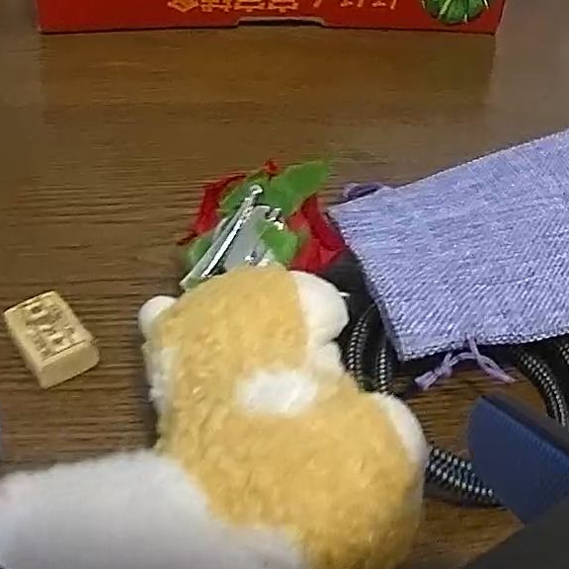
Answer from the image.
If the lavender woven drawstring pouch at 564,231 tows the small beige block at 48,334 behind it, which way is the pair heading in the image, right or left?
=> right
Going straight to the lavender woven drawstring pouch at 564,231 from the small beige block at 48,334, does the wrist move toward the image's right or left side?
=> right
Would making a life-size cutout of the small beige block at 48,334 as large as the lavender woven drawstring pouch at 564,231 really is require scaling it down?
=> no
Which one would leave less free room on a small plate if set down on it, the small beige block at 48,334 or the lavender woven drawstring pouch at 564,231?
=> the lavender woven drawstring pouch
